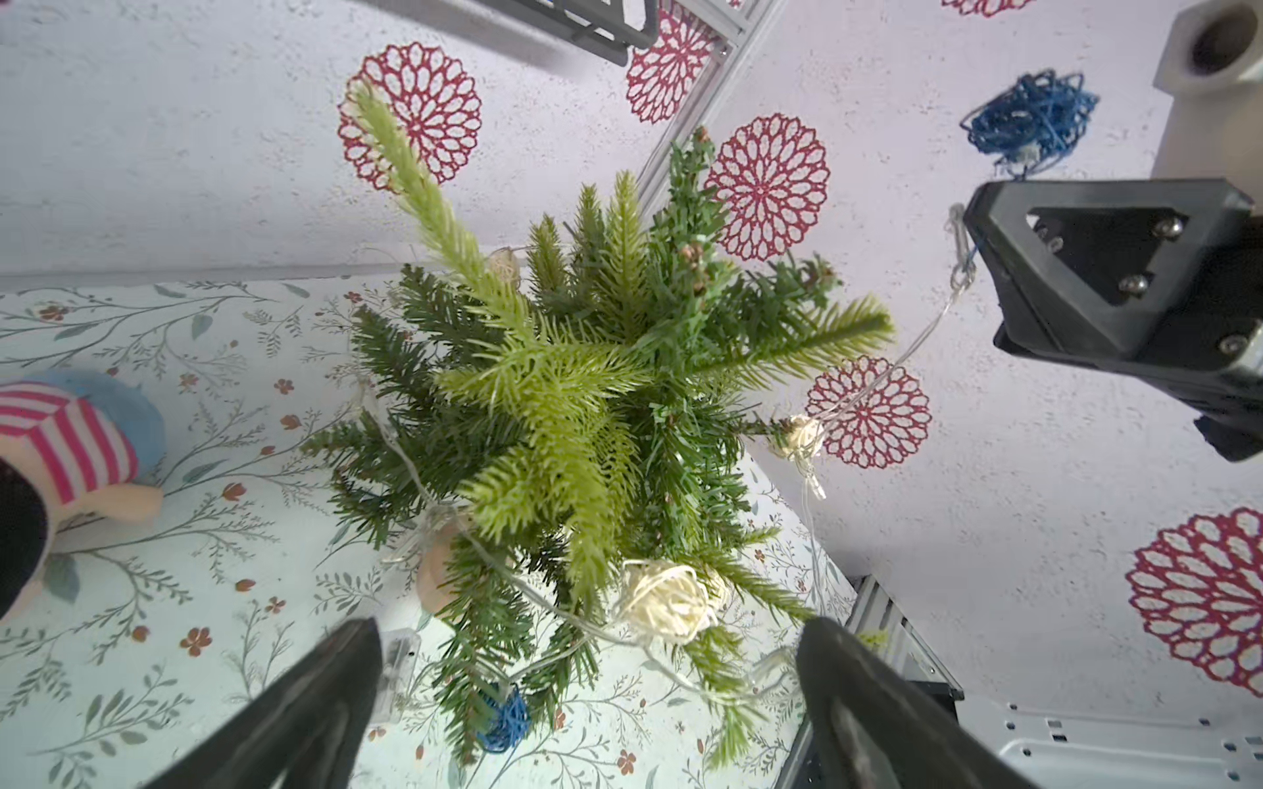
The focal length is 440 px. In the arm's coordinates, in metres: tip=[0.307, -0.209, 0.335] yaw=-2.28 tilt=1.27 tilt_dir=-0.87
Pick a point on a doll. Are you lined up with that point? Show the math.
Doll: at (81, 429)
Where the gripper would land if lowered vertically: (377, 779)
Offset right in the image ≈ -0.240 m
Offset up in the image ≈ 0.150 m
Image right, in the arm's axes = (cos(yaw), sin(yaw)) = (cos(-2.28), sin(-2.28)) = (-0.651, -0.759)
Image up, in the arm's axes = (-sin(yaw), cos(yaw)) = (0.759, -0.651)
Move = offset right · image right + offset up · image up = -0.240 · (-0.651, -0.759) + 0.150 · (0.759, -0.651) = (0.270, 0.085) m
New position = tip + move = (0.307, -0.209) + (0.270, 0.085) = (0.577, -0.124) m
Distance to move = √(0.270² + 0.085²) = 0.283 m
Lined up (within 0.02 m)? 0.283 ≥ 0.02, so no
